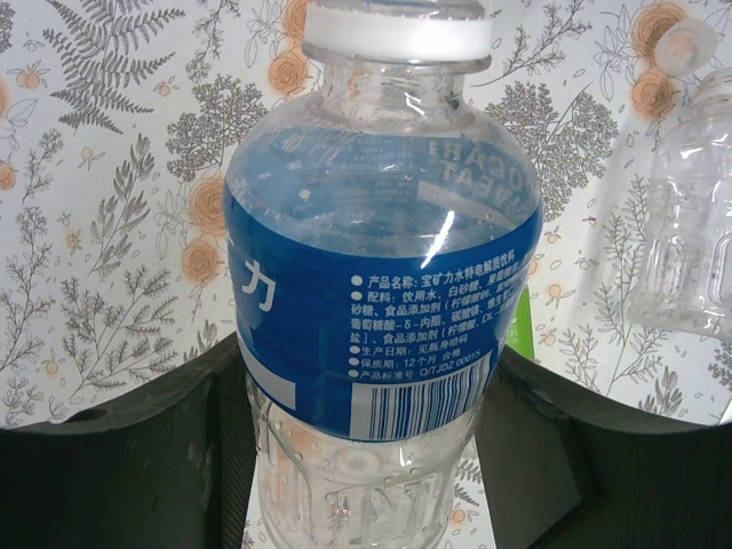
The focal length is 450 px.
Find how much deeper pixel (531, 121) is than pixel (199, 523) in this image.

0.214 m

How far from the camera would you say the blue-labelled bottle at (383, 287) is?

0.066 m

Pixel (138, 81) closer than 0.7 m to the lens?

Yes

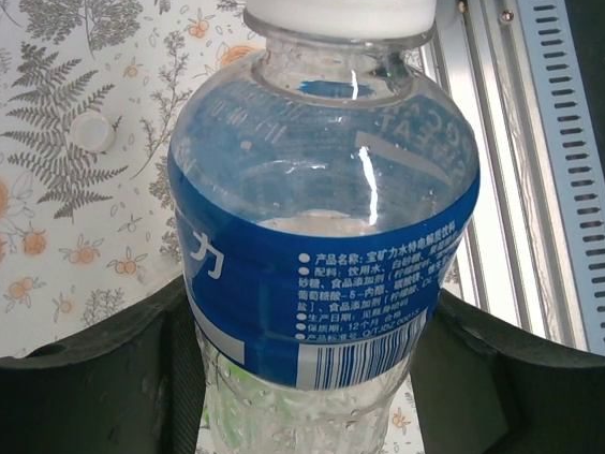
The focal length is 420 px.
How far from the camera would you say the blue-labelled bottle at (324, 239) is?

0.065 m

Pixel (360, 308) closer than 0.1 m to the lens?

Yes

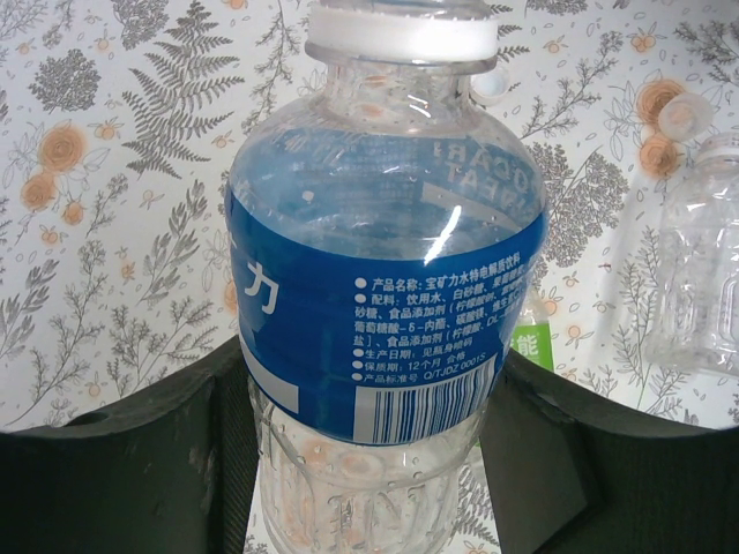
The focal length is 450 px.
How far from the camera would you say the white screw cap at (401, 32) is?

0.063 m

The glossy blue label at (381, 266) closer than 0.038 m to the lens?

No

